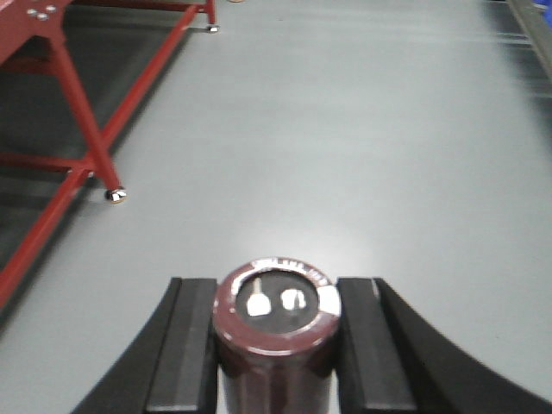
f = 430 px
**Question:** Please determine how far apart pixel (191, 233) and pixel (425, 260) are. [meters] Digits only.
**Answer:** 0.80

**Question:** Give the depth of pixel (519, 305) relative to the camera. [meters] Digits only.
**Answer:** 1.27

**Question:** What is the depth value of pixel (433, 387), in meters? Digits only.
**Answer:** 0.08

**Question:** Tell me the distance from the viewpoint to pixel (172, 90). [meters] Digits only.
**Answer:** 2.08

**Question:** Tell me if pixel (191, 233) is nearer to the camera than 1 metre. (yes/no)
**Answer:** No.

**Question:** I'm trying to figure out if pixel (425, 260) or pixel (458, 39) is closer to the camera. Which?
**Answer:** pixel (425, 260)

